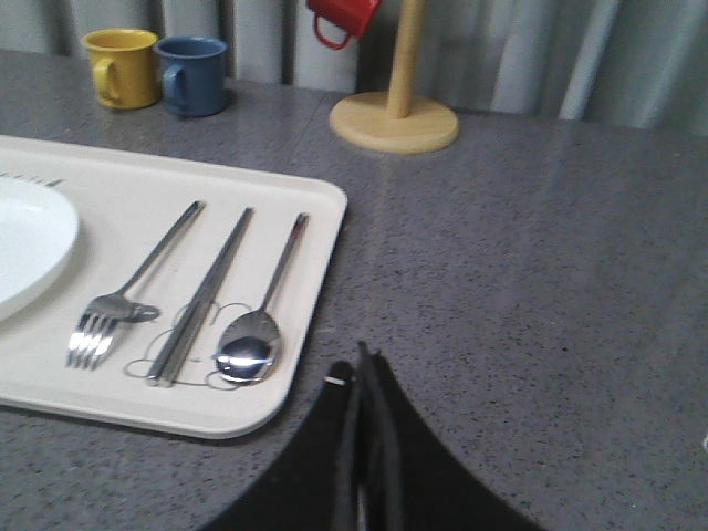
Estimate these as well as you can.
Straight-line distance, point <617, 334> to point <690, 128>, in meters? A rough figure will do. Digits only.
0.44
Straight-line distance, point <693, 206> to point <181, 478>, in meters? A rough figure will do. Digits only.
0.51
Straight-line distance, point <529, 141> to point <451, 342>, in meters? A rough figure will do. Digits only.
0.36
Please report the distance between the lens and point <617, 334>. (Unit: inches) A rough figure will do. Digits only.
15
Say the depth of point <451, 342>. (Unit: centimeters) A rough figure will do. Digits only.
35
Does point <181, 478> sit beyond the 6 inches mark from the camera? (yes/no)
yes
